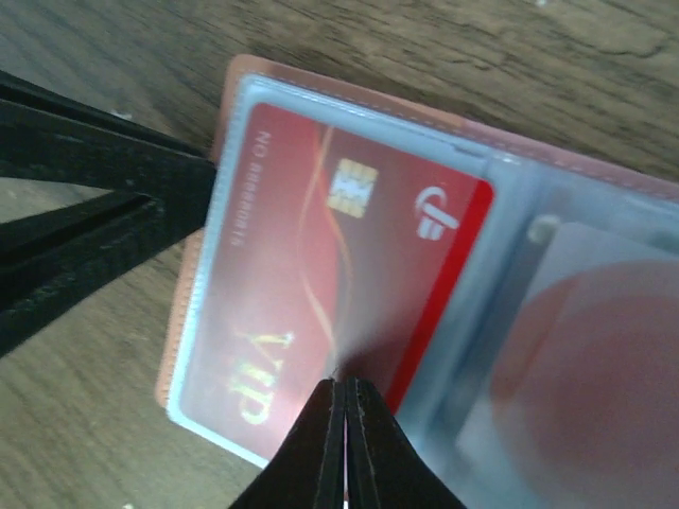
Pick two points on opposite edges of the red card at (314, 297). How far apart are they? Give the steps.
True span ≈ 5.4 cm
Edge pixels: (214, 262), (429, 338)
Span in pixels = sqrt((429 - 214)^2 + (338 - 262)^2) = 228 px
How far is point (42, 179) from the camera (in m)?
0.07
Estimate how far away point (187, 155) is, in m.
0.09
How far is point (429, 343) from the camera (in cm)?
8.8
